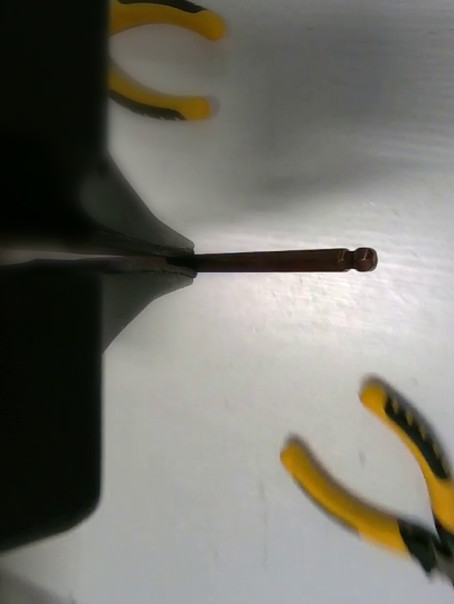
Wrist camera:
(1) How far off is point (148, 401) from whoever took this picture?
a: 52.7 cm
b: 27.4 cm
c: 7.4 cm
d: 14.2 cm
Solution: b
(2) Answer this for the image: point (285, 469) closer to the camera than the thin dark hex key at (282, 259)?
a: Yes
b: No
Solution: b
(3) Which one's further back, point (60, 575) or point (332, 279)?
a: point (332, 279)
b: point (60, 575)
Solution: b
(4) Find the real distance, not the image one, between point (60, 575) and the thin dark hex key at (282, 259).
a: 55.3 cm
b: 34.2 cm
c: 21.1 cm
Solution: b
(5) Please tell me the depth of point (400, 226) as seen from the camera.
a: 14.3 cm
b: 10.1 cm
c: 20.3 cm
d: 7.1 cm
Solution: c
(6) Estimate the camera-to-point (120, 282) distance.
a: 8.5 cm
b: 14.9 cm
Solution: a
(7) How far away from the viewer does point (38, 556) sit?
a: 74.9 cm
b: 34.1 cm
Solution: b
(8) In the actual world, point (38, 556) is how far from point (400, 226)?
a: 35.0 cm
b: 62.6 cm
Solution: a
